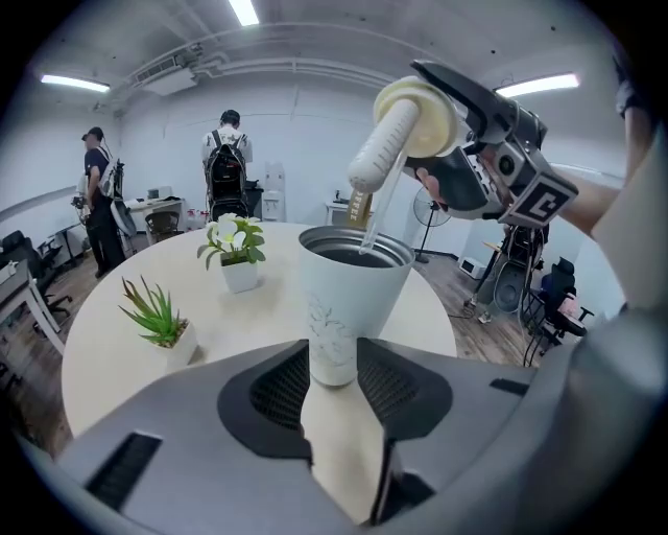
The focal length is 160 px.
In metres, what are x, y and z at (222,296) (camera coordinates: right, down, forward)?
(-0.218, 0.064, 0.272)

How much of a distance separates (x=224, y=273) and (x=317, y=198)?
251.6cm

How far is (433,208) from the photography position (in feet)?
7.992

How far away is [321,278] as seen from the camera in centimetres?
8.6

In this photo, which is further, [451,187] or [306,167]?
[306,167]

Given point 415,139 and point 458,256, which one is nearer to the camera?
point 415,139

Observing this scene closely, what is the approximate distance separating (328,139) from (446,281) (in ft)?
9.715

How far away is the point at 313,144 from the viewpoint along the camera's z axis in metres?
2.146

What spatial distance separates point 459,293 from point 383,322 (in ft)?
8.579

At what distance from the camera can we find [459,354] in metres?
1.041

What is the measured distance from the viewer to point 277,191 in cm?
223.8

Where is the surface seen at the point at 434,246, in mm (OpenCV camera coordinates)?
(2214, -388, 3078)

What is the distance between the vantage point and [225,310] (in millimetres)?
241

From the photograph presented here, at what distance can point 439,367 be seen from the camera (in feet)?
0.200

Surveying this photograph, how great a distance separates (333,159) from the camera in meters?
2.280

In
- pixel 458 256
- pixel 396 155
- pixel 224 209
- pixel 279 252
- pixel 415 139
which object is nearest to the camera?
pixel 396 155

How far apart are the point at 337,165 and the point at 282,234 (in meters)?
2.253

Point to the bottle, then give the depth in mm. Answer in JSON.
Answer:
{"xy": [344, 303], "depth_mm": 87}
